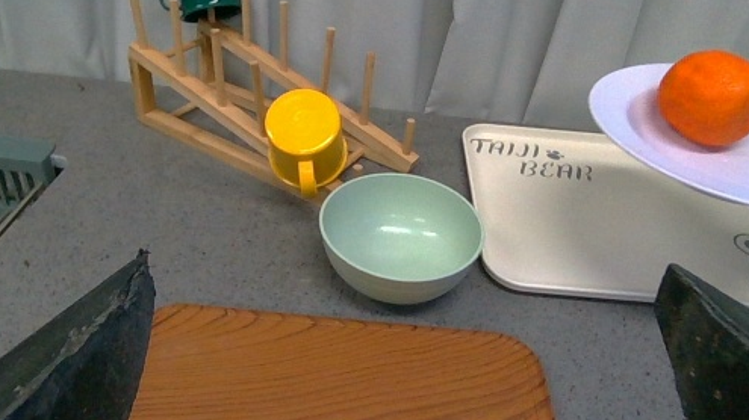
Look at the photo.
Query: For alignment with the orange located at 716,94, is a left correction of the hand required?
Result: No
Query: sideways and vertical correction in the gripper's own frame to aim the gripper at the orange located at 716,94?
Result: 10.5 inches right / 4.2 inches down
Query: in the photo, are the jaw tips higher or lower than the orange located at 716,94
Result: Lower
